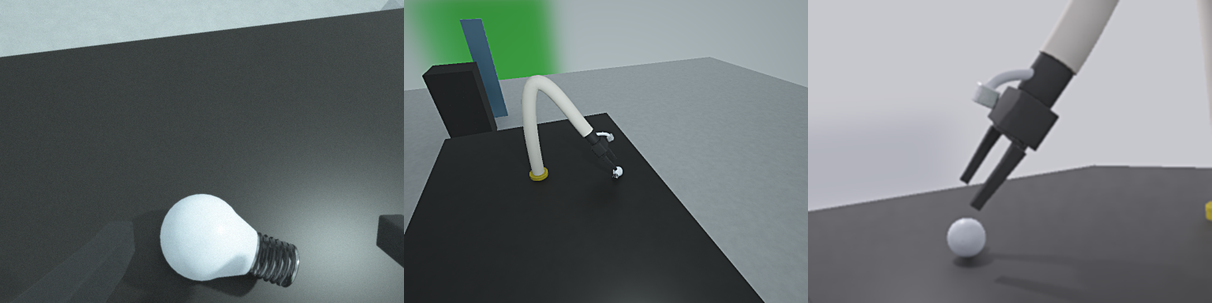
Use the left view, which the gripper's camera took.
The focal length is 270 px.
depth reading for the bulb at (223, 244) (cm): 14.1
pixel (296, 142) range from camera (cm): 23.8
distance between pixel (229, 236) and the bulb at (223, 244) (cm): 0.5
